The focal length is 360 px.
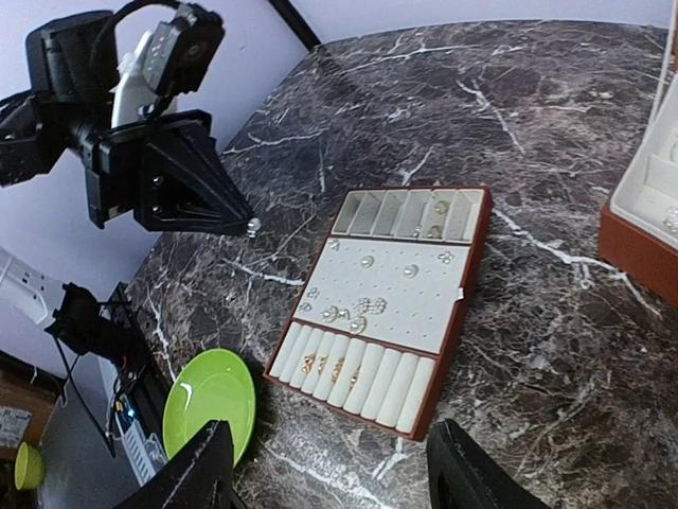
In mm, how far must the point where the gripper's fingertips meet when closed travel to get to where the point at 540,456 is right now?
182

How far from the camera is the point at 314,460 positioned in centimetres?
27.1

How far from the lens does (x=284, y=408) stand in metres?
0.32

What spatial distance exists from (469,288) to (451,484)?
20.8 cm

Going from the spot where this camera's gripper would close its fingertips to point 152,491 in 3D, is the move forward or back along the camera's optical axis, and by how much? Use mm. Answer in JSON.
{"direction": "back", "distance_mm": 36}

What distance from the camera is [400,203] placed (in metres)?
0.34

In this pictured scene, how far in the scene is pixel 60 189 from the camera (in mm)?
561

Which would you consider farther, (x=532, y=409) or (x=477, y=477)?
(x=532, y=409)

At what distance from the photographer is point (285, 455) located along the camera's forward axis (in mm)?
287

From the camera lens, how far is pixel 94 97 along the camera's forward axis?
211 millimetres

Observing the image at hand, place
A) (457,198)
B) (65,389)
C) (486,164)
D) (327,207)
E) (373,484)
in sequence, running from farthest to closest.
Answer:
(65,389) > (327,207) > (486,164) > (457,198) > (373,484)

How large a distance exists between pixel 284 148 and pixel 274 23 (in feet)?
1.39

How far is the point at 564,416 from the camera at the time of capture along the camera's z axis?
0.617 feet

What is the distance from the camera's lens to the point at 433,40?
1.641 ft

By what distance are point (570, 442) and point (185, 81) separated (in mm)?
327

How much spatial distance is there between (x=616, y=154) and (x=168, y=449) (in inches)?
21.43

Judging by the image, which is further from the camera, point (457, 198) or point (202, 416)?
point (202, 416)

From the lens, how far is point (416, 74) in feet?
1.55

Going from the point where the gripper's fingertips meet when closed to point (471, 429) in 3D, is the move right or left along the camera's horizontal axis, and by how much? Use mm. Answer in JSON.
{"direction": "right", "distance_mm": 99}

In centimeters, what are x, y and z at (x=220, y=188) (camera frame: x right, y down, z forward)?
(-6.3, -3.9, 20.1)

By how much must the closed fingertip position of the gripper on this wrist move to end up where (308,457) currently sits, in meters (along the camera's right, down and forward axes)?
(-0.018, 0.119, 0.181)

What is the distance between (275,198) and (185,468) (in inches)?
17.82

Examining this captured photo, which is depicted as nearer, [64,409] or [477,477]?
[477,477]

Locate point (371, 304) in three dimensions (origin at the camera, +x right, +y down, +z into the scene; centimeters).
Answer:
(3.4, 4.0, 29.0)

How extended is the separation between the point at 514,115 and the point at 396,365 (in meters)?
0.29

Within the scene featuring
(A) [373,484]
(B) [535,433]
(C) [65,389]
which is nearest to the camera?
(B) [535,433]

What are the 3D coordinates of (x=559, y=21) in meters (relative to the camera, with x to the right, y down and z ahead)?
(0.326, -0.330, 0.367)
